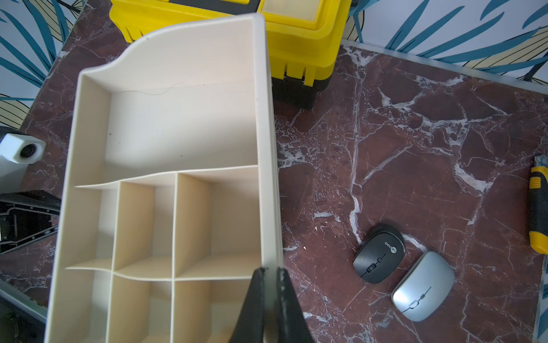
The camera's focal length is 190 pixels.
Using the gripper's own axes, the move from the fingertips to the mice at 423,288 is 25.1 centimeters to the right, 21.6 centimeters down and 13.9 centimeters forward.
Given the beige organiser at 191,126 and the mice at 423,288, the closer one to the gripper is the beige organiser.
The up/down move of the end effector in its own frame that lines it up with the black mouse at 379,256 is 18.0 centimeters down.
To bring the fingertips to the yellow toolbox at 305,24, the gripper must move 4.3 centimeters to the right, 13.1 centimeters up and 22.6 centimeters forward.
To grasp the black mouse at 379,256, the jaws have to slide right.
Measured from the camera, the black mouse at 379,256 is 32.5 centimeters away.
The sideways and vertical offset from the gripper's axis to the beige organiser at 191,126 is 6.8 centimeters to the left and 4.4 centimeters up.
